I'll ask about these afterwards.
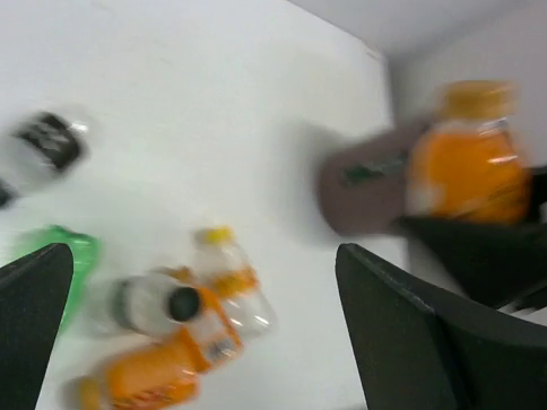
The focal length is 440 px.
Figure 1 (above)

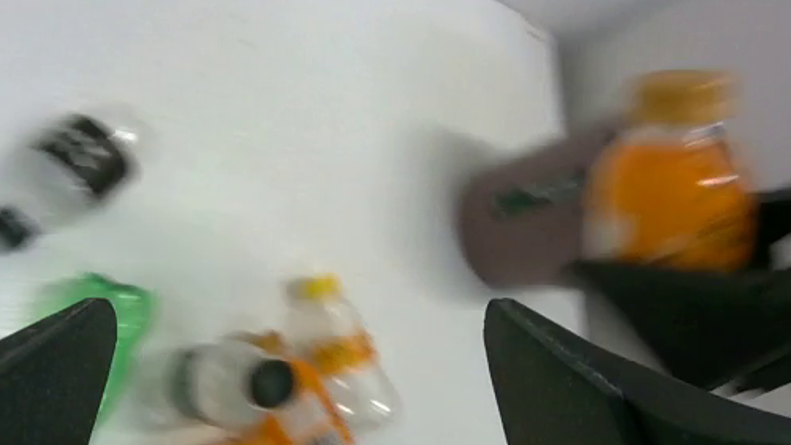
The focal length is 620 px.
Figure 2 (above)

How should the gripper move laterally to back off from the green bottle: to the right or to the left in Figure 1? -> right
